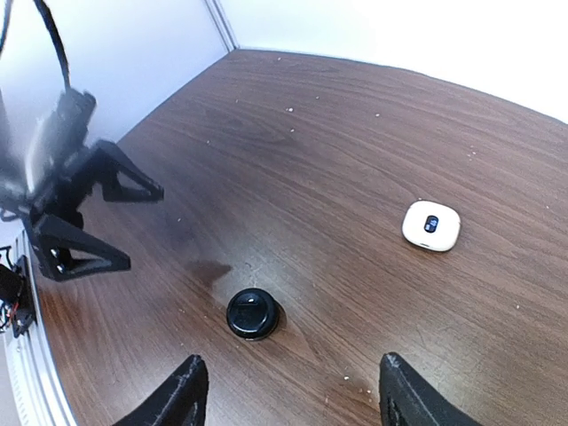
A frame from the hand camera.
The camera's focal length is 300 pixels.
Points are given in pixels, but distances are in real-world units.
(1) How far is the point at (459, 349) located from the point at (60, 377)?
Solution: 46.7cm
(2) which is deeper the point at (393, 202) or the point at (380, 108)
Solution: The point at (380, 108)
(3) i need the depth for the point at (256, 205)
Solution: 35.6cm
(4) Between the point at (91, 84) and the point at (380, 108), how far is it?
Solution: 60.6cm
